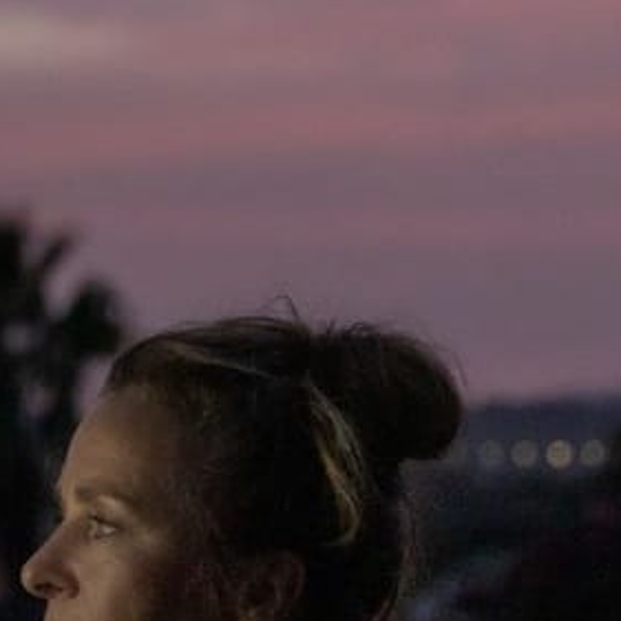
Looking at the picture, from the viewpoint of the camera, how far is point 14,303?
87.0ft

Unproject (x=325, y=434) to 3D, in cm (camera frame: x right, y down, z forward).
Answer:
(1, 10, 224)

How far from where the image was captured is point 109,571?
2.17m

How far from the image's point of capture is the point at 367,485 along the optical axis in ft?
7.41

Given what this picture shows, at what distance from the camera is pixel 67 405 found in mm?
26466

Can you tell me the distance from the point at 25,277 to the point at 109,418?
80.2 feet

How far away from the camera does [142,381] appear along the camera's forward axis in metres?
2.25

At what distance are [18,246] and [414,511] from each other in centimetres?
2423

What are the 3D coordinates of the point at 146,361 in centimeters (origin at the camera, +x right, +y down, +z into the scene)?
(-13, 4, 225)

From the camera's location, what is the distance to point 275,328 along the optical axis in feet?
7.50

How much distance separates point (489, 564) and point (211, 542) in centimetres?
1463

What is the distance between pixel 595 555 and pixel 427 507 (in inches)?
493

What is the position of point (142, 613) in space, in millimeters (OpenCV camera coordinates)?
(-129, 234, 2160)

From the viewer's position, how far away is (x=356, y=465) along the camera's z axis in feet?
7.36

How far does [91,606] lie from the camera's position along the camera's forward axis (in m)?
2.16

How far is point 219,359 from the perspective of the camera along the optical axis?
88.2 inches
